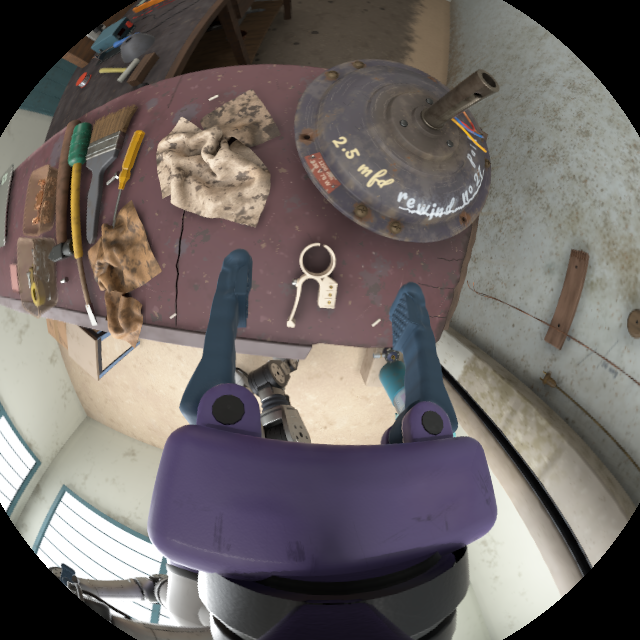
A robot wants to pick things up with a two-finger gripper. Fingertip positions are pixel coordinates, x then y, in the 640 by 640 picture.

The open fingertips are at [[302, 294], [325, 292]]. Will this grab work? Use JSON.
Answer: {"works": false, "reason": "too_narrow"}

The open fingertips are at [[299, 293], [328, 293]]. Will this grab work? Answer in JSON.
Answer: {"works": false, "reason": "too_narrow"}

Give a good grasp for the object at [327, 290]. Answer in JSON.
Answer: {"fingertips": [[281, 288], [345, 298]]}

